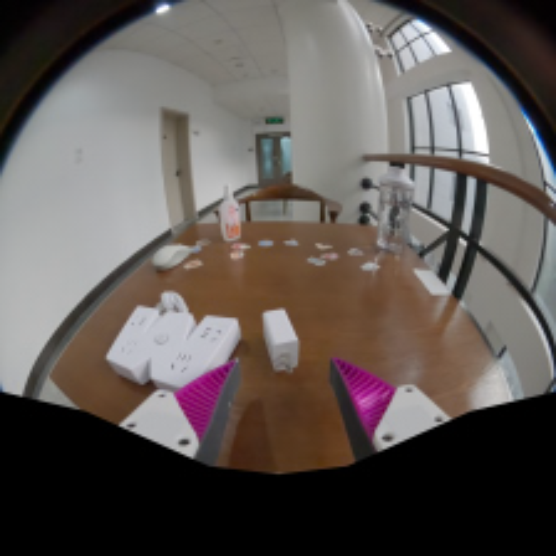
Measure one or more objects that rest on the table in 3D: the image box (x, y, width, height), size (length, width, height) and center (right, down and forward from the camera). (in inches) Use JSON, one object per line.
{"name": "white power adapter", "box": [263, 308, 37, 64], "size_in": [1.9, 1.1, 1.9], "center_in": [0.0, 2.8, 8.9]}

